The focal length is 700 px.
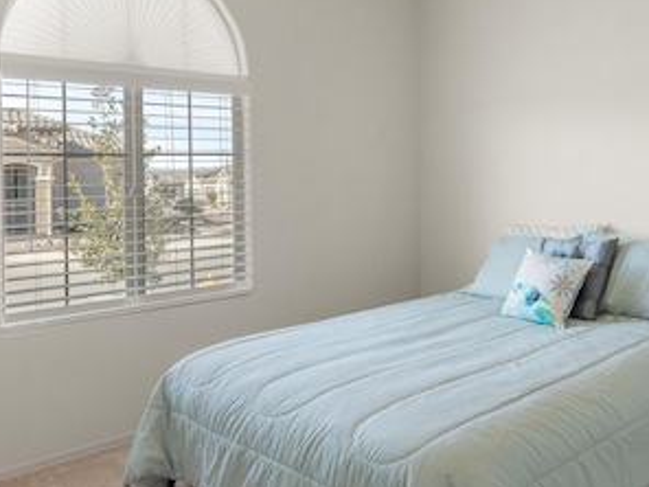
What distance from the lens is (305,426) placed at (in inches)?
78.6

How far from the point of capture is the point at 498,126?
3985 millimetres

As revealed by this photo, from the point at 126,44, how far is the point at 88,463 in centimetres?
191

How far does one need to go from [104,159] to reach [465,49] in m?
2.16

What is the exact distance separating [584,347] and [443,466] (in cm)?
106

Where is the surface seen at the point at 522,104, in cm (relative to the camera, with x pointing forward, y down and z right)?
(384, -79, 113)

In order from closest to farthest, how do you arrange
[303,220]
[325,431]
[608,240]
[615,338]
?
[325,431] < [615,338] < [608,240] < [303,220]

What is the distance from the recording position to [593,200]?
350 cm

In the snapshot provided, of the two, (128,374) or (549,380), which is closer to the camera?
(549,380)

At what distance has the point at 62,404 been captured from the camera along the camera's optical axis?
10.9ft

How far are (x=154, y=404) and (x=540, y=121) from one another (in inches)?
96.7

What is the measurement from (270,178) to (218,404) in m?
1.76

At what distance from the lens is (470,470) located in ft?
5.45

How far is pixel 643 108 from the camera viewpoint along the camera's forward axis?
3252mm

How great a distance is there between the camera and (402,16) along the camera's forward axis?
4.38 m

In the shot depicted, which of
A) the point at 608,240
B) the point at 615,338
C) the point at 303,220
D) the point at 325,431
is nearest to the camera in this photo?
the point at 325,431

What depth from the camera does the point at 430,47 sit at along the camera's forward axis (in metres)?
4.38

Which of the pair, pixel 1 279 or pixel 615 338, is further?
pixel 1 279

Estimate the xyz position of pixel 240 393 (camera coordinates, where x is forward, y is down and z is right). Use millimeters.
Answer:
(2282, 473, -254)

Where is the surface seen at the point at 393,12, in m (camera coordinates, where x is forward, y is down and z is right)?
(4.33, -1.44, 0.44)

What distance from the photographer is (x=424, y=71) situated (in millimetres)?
4440

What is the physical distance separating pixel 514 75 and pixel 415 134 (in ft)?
2.73
